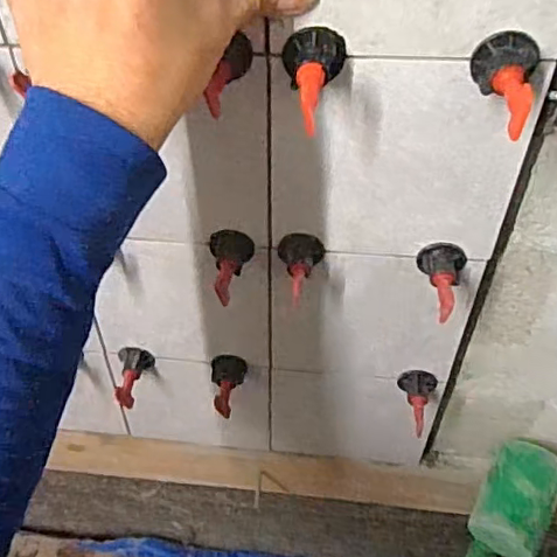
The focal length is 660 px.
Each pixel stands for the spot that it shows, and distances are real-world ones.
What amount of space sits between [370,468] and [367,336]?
0.850 feet

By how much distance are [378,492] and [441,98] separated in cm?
51.5

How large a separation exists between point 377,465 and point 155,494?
0.311 metres

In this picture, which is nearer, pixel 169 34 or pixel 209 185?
pixel 169 34

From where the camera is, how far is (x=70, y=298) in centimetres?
27.0

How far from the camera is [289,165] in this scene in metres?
0.412

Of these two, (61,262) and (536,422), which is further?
(536,422)

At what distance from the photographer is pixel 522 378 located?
590mm

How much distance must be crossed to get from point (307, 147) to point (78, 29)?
17.5 cm

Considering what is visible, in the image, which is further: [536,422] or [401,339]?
[536,422]

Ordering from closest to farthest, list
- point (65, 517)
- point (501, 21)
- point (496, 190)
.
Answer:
point (501, 21) → point (496, 190) → point (65, 517)

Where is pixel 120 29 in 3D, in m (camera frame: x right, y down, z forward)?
(-0.063, -0.099, 0.255)

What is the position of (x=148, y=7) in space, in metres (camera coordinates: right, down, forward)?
(-0.051, -0.107, 0.254)

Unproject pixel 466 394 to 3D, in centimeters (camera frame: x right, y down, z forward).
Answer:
(16.9, 10.4, 61.3)

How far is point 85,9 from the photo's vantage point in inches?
10.06

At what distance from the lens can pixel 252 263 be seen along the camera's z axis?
479 millimetres

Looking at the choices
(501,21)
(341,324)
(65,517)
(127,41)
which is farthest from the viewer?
(65,517)

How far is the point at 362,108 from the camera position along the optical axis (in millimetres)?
377

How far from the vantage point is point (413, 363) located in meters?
0.556

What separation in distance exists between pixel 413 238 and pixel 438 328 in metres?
0.101

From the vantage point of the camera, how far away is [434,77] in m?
0.361

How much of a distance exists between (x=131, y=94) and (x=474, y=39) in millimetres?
186

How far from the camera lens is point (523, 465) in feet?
2.083
